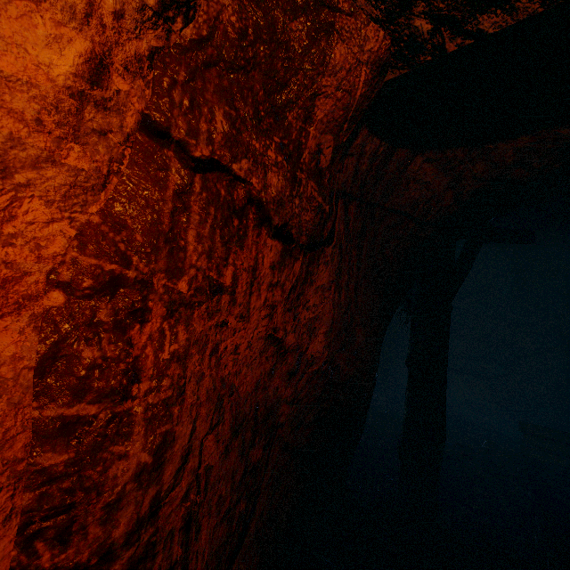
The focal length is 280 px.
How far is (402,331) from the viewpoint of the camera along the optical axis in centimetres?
884

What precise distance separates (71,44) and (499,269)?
30.1ft

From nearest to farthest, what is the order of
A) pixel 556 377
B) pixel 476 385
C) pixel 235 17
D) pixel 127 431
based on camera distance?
1. pixel 127 431
2. pixel 235 17
3. pixel 556 377
4. pixel 476 385

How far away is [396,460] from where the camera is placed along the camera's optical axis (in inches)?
220

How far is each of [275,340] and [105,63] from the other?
4.99 ft

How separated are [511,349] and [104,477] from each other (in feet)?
30.3

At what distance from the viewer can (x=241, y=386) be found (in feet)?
5.32

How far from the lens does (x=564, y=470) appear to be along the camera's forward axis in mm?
5520

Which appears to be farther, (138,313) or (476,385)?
(476,385)

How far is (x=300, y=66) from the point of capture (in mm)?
1443

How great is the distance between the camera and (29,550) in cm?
85

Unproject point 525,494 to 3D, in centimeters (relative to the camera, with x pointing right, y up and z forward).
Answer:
(393, -344, 467)

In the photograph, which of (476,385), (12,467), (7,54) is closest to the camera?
(7,54)

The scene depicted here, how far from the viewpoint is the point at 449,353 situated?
8375 millimetres

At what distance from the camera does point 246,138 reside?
1.41 metres

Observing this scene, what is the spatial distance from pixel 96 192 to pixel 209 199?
1.42 feet

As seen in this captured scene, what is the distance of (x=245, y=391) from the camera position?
166 cm

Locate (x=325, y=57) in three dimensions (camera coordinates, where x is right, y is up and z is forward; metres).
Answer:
(0.21, 1.15, 1.44)

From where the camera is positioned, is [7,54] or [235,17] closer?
[7,54]

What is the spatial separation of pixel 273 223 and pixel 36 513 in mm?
1429

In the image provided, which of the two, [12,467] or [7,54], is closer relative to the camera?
[7,54]

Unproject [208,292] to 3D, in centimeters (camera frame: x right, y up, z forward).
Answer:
(-35, -3, 131)

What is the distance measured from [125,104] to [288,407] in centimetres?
202
